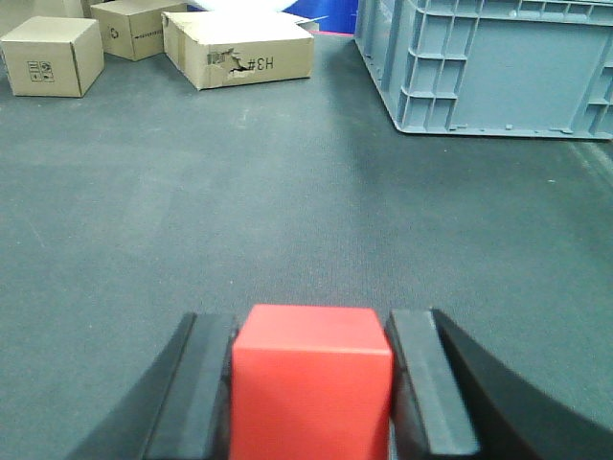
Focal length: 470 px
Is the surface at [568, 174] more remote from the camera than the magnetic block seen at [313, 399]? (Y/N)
Y

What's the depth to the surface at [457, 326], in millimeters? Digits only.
104

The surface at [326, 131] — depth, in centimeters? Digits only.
79.6

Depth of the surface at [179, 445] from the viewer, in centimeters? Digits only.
6.8

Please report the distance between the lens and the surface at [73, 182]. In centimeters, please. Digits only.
62.6

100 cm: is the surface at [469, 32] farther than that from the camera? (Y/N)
N

